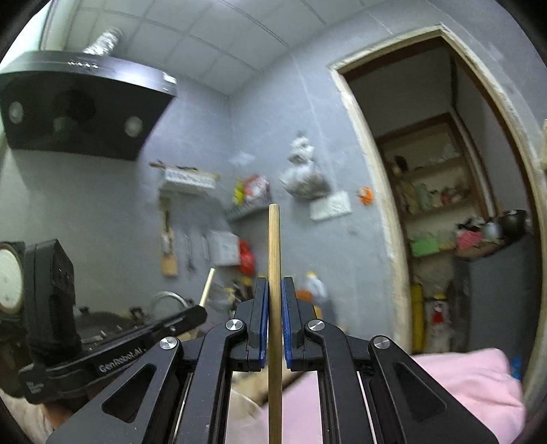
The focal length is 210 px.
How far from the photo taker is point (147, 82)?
17.70 inches

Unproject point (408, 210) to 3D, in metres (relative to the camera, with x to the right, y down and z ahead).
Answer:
(1.261, -0.115, 1.703)

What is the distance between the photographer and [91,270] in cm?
56.4

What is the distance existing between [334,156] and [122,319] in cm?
100.2

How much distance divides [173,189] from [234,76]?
96.2 centimetres

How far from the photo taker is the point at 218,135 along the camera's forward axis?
124.4 cm

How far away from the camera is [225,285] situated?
3.333 feet

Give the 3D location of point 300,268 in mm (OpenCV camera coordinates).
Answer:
(121, 209, 936)

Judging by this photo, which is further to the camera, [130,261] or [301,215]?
[301,215]

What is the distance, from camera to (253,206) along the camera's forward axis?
1003 mm

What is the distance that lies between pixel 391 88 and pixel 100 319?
8.050ft

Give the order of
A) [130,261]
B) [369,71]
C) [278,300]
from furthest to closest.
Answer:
[369,71]
[130,261]
[278,300]

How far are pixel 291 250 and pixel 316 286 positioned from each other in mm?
230

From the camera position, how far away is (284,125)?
105.1cm

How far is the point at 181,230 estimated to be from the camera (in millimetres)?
920

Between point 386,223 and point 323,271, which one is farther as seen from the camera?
point 323,271

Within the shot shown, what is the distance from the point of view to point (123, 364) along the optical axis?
0.073m
